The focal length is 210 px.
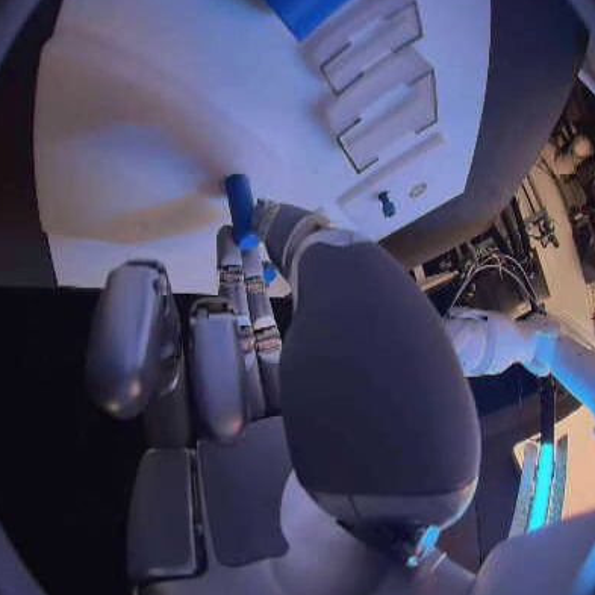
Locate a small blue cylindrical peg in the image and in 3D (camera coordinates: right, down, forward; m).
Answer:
[238, 205], at (-0.035, -0.044, 0.113)

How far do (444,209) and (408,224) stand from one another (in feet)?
0.25

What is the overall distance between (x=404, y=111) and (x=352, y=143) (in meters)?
0.04

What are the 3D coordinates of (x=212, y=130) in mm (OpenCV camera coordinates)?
(-47, -74, 93)

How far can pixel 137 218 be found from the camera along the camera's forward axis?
0.12m

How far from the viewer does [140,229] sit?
4.98 inches

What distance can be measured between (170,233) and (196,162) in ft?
0.21

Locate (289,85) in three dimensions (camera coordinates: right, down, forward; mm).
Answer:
(-4, -90, 86)

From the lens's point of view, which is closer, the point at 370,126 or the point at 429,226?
the point at 370,126

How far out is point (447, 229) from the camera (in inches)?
14.81

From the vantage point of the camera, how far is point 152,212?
11.9cm

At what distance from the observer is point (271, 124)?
0.341 ft

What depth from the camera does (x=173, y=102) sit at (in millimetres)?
70

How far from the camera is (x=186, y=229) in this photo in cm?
15.1

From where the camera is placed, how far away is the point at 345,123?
0.10 metres

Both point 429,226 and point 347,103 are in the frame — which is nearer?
point 347,103

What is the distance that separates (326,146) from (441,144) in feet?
0.39

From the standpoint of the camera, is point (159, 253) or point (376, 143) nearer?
point (376, 143)
